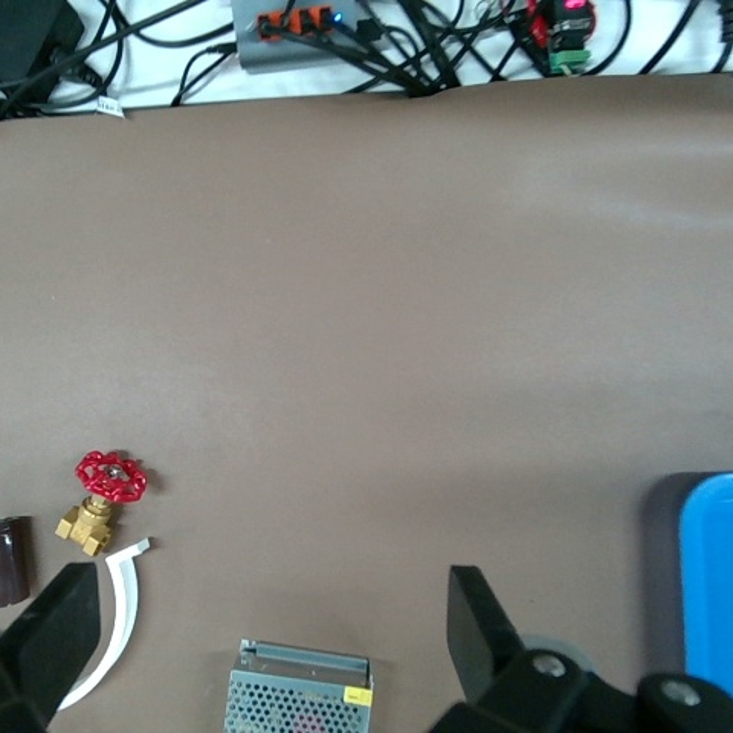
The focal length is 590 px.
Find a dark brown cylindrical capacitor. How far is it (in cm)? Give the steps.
Location: (2, 542)
Edge pixels: (1, 520), (5, 605)
Apparent size = √((5 - 1)² + (605 - 520)²) = 85 px
True size ≈ 6.3 cm
Depth = focal length × true size / apparent size = 590 × 6.3 / 85 = 43.7 cm
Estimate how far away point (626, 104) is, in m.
0.449
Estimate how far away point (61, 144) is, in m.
0.471
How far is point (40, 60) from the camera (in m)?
0.457
